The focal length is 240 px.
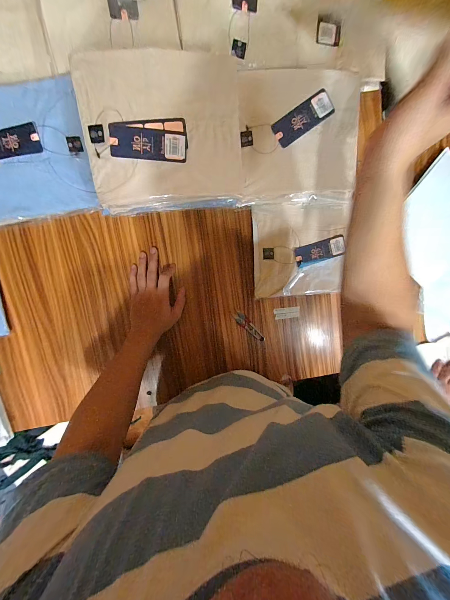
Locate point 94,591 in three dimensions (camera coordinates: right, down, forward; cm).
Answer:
(-8.8, 19.7, 16.0)

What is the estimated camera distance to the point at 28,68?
0.419 meters

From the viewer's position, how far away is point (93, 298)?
52.1cm

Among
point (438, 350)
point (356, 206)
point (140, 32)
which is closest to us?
point (356, 206)

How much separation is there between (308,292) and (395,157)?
30.6 centimetres

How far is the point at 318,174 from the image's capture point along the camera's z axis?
1.507 feet

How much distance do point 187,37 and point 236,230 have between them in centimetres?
33.2

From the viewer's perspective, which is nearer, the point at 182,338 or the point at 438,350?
the point at 182,338

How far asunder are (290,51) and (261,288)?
1.478 feet

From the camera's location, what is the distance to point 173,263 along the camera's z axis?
0.526 m

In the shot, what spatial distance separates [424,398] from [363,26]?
2.201 ft

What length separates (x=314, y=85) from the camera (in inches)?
16.77

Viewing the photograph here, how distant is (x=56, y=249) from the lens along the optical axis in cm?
49.8

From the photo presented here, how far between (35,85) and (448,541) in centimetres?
72.4

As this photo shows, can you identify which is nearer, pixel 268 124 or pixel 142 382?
pixel 268 124

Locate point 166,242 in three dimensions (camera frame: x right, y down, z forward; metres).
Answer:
(-0.129, -0.125, 0.521)

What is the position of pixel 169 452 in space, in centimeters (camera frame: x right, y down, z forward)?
(-6.4, 17.7, 27.5)

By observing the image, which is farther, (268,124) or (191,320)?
(191,320)

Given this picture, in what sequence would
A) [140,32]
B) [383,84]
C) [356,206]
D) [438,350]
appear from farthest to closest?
[438,350] → [383,84] → [140,32] → [356,206]

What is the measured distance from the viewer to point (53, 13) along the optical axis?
0.369m

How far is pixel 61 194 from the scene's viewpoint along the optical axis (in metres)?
0.417

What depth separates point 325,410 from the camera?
273mm

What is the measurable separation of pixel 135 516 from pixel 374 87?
0.797 meters
